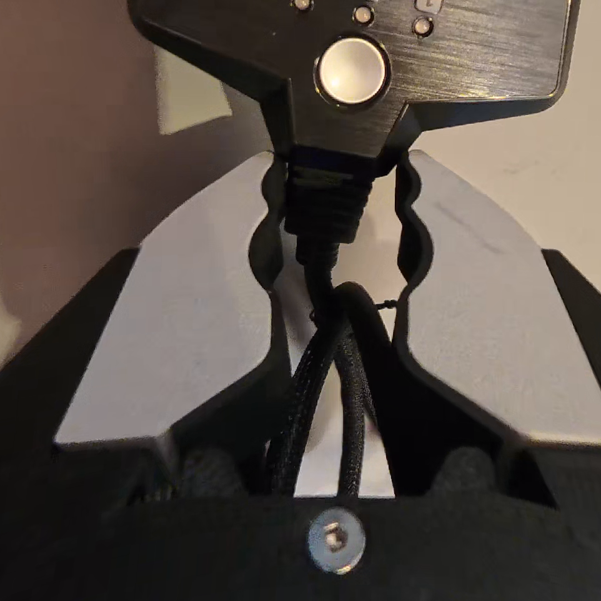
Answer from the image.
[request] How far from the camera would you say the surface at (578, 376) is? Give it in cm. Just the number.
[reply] 7
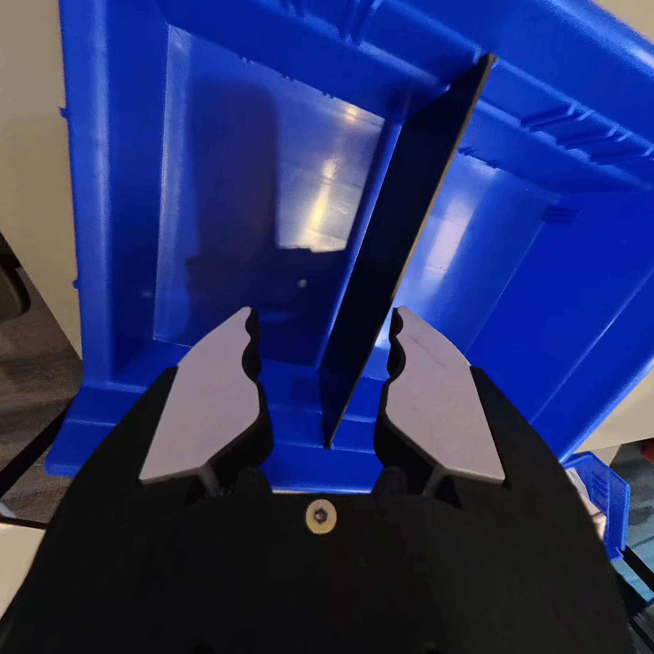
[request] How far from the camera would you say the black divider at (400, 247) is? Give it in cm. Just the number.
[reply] 14
